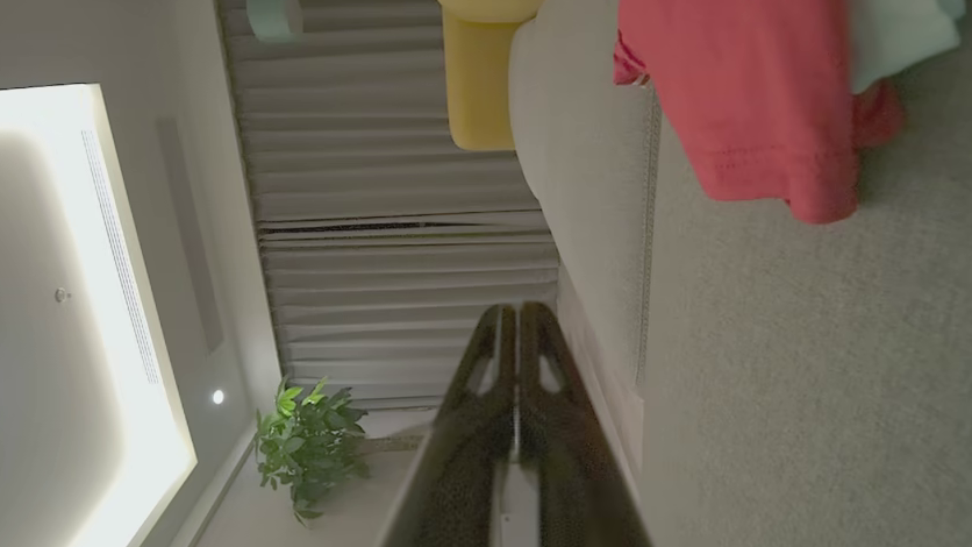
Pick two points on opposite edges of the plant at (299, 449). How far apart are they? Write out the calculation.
True size: about 65.3 cm
Endpoints: (261, 481), (352, 408)
Size in the image = sqrt((352 - 261)^2 + (481 - 408)^2) = 117 px
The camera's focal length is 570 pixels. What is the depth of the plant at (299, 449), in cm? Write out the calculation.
Depth = focal length * true size / size in the image = 570 * 65.3 / 117 = 318.1 cm
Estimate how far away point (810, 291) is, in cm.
19.5
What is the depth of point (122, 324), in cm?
298.0
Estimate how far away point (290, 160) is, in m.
3.680
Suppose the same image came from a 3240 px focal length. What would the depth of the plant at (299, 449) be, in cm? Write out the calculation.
Depth = focal length * true size / size in the image = 3240 * 65.3 / 117 = 1808.3 cm
